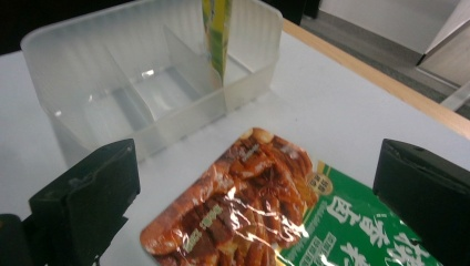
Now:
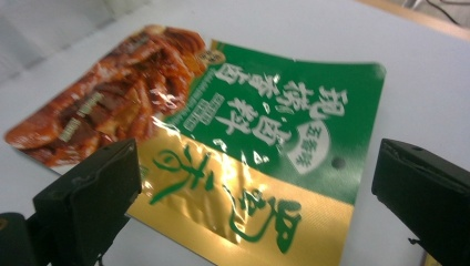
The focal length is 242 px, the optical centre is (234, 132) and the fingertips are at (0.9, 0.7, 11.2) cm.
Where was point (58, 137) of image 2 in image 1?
[181, 246]
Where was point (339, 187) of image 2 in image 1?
out of view
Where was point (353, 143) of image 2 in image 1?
out of view
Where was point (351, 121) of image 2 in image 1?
out of view
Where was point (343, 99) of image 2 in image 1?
out of view
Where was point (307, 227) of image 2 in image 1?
out of view
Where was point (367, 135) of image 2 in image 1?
out of view
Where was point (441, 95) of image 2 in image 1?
out of view
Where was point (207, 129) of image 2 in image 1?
out of view
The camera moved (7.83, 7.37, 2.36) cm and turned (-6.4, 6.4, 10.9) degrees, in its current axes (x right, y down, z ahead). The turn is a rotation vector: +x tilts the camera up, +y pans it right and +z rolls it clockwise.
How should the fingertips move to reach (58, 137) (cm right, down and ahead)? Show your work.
Same point in image 1: (181, 246)
Lens distortion: small
Without the rotation = (181, 246) rotated by (6.4, -6.4, -10.9) degrees = (175, 227)
Shift in x = 175 − 58 = 117 px
Pixels from centre = 175 − 234 = -59 px
Depth = (focal length × move right − pixels from centre × move ahead) ÷ shift = (242 × 7.83 − (-59) × 2.36) ÷ 117 = (1894.86 − (-139.24)) ÷ 117 = 2034.1 ÷ 117 = 17.4 cm
Right of the camera ≈ -12.8 cm
Down from the camera ≈ 0.4 cm
Offset = (right, down, depth) − fingertips = (-12.8, 0.4, 17.4) − (0.9, 0.7, 11.2) = (-13.7, -0.3, 6.2) cm
Would the fingertips close on that exact spot? no
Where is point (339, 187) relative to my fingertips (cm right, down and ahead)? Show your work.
Same point in image 1: out of view, so can't triangulate
Depth by eye ≈ 13.9 cm
Right of the camera = (x − centre x) × depth ÷ focal length = (339 − 234) × 13.9 ÷ 242 = 6.0 cm
Down from the camera = (y − centre y) × depth ÷ focal length = (187 − 132) × 13.9 ÷ 242 = 3.2 cm
Offset = (right, down, depth) − fingertips = (6.0, 3.2, 13.9) − (0.9, 0.7, 11.2) = (5.1, 2.5, 2.7) cm
Would the fingertips close on that exact spot? no
